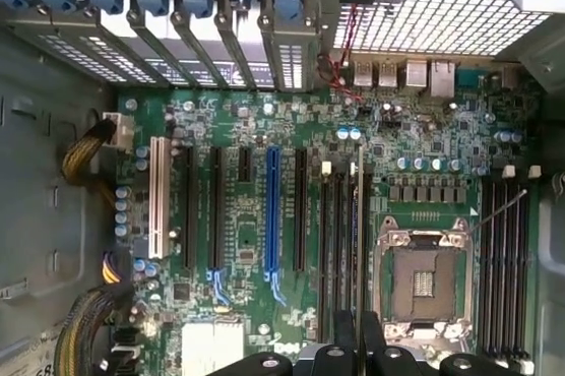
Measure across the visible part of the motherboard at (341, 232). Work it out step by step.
True size ≈ 27.4 cm
Endpoints: (116, 246), (480, 224)
Size in pixels = √((480 - 116)² + (246 - 224)²) = 365 px
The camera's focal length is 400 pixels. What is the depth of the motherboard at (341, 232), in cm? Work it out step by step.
Distance from the camera = focal length × true size / size in pixels = 400 × 27.4 / 365 = 30.0 cm
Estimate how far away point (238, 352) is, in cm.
29.5
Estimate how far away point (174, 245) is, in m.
0.296
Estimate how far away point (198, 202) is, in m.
0.297
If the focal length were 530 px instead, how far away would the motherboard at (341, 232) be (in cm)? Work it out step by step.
Distance from the camera = focal length × true size / size in pixels = 530 × 27.4 / 365 = 39.8 cm
